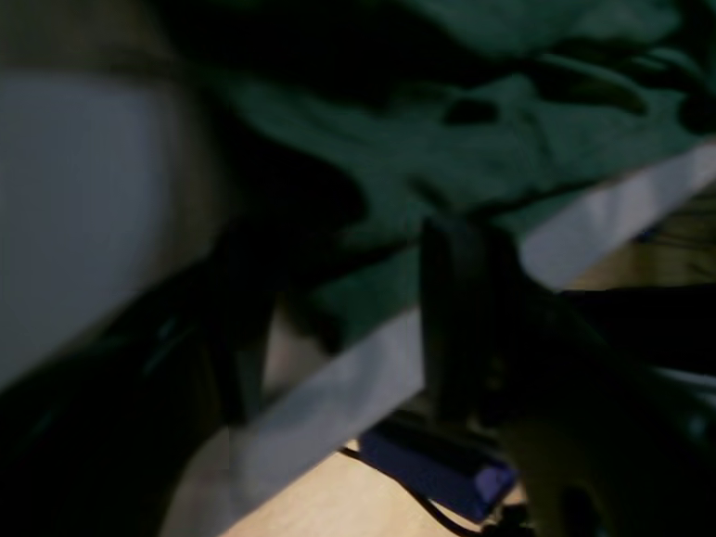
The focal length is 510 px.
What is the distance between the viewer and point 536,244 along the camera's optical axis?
0.20 metres

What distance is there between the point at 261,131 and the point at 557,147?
0.444 feet

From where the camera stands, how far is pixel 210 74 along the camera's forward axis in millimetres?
108

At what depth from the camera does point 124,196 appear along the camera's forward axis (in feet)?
0.33

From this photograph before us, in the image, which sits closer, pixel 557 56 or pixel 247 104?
pixel 247 104

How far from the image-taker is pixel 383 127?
0.14 meters

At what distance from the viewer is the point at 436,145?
0.496ft

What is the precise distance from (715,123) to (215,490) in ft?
1.32

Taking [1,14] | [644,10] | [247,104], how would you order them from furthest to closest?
1. [644,10]
2. [247,104]
3. [1,14]

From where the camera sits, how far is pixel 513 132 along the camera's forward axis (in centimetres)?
18.2

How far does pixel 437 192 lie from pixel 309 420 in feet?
0.24

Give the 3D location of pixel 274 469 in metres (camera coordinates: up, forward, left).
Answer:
(-0.053, 0.131, 0.022)

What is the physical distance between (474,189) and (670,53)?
19.6 cm

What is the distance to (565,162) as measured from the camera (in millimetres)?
205

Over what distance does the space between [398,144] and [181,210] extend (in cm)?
6.3

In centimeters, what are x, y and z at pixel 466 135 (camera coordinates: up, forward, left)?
(4.3, 16.2, -3.5)

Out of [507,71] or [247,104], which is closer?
[247,104]

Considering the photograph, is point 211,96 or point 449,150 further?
point 449,150

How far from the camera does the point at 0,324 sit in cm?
8.8

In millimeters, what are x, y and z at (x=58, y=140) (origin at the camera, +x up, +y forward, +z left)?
(23, 91, 54)

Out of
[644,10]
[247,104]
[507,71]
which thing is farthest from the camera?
[644,10]

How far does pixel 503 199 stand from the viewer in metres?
0.18
